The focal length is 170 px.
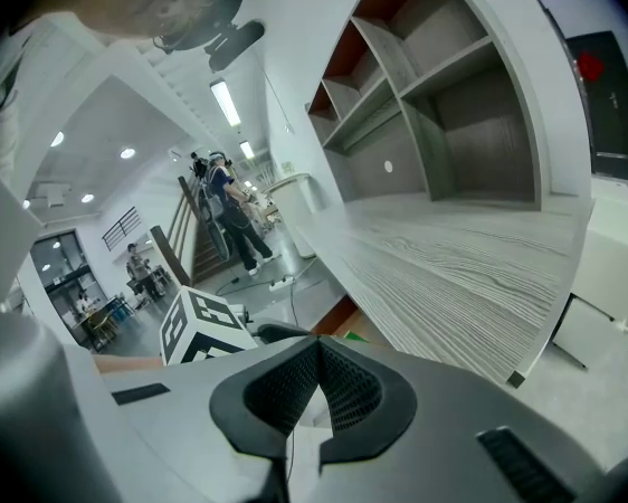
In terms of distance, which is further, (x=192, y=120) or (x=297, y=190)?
(x=192, y=120)

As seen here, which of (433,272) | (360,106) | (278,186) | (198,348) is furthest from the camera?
(278,186)

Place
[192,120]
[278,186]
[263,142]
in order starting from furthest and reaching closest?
[263,142] → [192,120] → [278,186]

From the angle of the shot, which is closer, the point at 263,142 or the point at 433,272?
the point at 433,272

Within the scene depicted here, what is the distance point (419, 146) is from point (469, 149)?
0.437ft

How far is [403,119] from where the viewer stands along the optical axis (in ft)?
1.32

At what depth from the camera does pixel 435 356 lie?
0.09 metres

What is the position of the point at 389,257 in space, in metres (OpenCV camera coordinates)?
(0.106, 0.009, 0.224)

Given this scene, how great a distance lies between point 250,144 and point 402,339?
3.98 meters

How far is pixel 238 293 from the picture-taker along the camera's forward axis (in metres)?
1.51

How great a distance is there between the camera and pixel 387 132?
0.50m

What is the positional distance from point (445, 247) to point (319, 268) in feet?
3.64

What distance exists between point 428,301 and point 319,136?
0.91 m

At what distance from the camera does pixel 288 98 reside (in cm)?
113.5

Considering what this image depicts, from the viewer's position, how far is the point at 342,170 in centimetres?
84.3

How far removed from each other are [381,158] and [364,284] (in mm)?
624

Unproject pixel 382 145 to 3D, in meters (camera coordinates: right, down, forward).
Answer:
(0.260, -0.412, 0.562)

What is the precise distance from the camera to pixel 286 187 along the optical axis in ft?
4.32

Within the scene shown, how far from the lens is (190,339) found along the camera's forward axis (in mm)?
106

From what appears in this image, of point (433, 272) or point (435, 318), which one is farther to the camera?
point (433, 272)

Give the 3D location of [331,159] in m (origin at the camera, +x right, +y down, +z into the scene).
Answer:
(0.086, -0.486, 0.822)

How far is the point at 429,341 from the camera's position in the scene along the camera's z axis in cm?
9.8

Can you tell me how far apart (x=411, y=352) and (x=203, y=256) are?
348.5 centimetres
